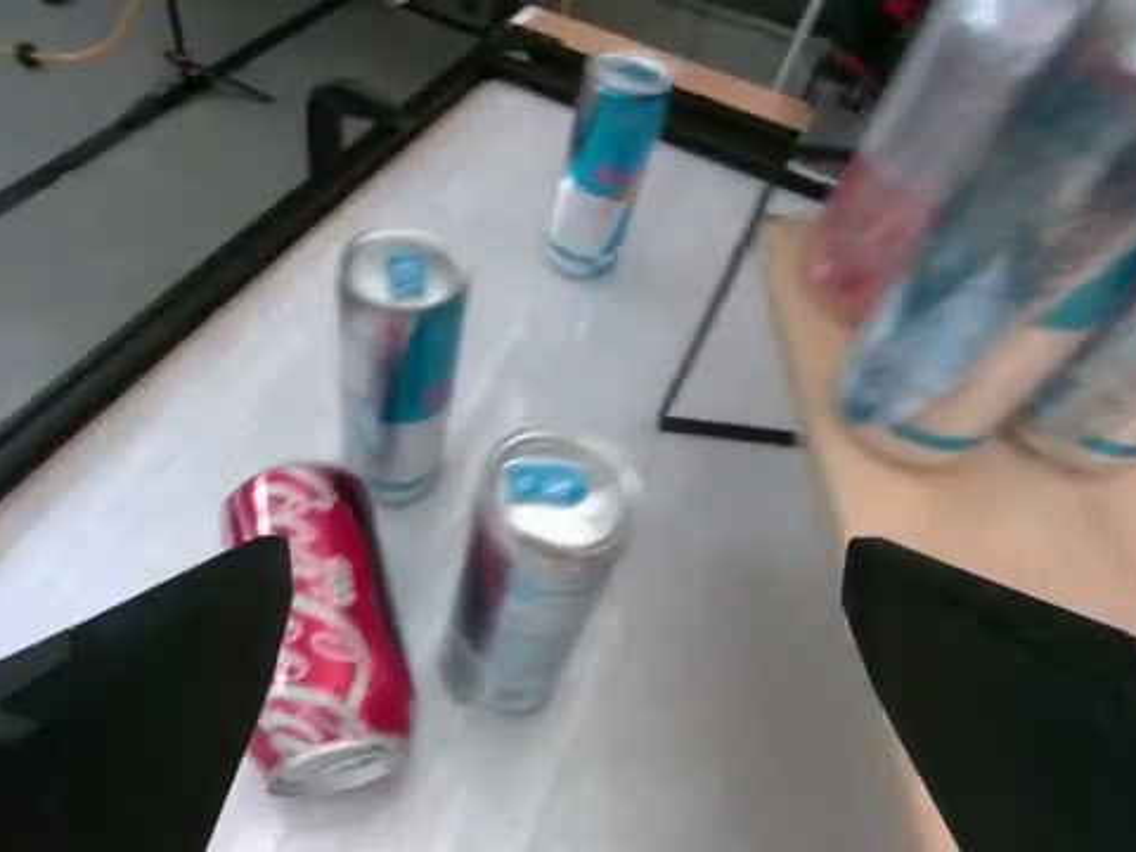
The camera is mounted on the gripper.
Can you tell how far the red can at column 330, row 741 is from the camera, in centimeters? 25.9
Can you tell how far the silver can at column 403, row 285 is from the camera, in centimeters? 29.9
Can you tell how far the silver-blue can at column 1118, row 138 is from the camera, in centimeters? 17.7
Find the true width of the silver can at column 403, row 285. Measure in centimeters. 4.8
